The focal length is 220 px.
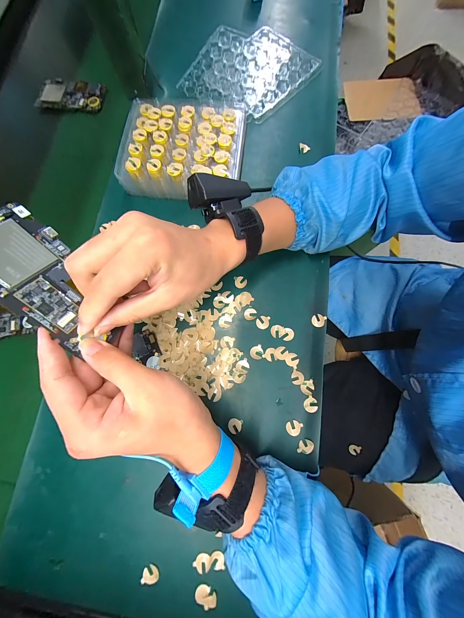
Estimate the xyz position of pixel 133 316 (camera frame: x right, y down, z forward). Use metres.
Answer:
(-0.083, 0.006, 0.188)

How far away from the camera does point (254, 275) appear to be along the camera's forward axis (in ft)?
1.051

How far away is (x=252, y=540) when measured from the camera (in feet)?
0.616

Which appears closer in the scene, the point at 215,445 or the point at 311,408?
the point at 215,445

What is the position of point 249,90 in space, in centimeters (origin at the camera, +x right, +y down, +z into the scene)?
(3.0, -37.2, 38.1)

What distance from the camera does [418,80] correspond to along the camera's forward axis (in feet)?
1.730

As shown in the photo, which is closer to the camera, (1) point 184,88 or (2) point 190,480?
(2) point 190,480

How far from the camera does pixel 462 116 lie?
7.97 inches

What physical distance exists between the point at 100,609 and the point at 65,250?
14.76 inches

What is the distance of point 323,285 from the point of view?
0.319 m

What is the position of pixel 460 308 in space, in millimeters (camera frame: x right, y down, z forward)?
(258, 0, 252)

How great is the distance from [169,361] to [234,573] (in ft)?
0.678

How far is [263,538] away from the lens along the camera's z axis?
0.187 metres

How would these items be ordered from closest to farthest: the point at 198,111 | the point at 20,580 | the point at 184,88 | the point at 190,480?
the point at 190,480, the point at 20,580, the point at 198,111, the point at 184,88

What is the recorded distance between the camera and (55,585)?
243 millimetres

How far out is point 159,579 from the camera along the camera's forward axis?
0.244m

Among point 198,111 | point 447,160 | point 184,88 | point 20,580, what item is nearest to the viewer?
point 447,160

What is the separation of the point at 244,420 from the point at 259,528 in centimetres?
10.4

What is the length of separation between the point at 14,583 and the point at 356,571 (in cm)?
35.5

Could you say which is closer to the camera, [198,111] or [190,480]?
[190,480]

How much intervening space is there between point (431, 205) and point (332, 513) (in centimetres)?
34.2

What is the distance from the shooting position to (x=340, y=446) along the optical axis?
41.3 cm

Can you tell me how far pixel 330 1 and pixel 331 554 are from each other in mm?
881
